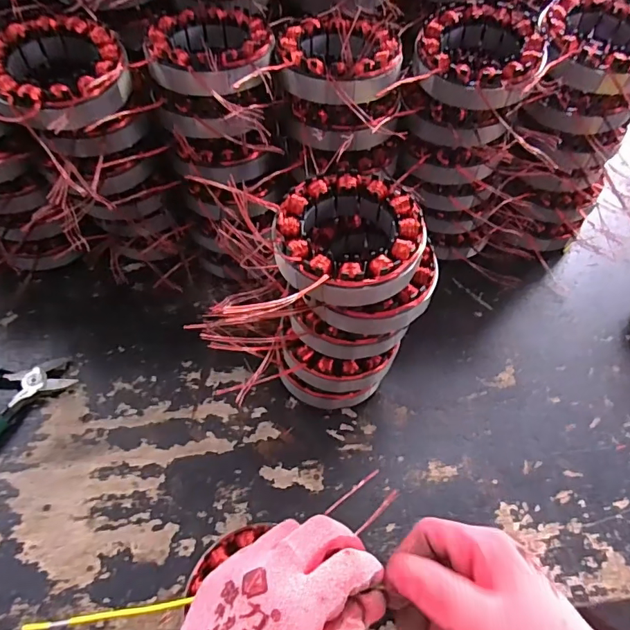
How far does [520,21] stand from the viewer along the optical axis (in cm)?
33.0

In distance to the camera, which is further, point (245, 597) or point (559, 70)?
point (559, 70)

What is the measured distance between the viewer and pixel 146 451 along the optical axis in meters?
0.349

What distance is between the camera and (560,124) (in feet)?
1.159

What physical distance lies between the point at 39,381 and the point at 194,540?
178 mm

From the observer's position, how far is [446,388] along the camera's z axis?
1.266ft

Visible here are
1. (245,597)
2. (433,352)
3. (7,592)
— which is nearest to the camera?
(245,597)

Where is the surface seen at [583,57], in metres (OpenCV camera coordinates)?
(0.182, -0.174, 0.314)

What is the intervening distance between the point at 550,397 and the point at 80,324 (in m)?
0.406

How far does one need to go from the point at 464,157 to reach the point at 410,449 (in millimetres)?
226

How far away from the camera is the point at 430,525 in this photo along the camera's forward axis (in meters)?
0.270

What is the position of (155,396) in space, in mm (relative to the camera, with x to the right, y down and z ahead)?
(-127, 65, 375)

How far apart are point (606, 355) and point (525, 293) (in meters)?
0.086

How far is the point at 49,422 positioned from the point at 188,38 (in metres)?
0.304

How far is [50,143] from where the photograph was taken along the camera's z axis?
31.0 centimetres

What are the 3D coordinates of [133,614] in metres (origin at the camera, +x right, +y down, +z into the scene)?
(-0.112, 0.186, 0.291)

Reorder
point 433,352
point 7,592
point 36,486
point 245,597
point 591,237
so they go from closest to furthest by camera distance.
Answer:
point 245,597
point 7,592
point 36,486
point 433,352
point 591,237

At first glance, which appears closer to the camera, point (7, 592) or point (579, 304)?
point (7, 592)

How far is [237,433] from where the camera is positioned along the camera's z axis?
0.360m

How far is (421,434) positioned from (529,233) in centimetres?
22.5

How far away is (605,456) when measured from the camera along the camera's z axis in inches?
13.96

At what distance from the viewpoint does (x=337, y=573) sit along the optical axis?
0.236 metres
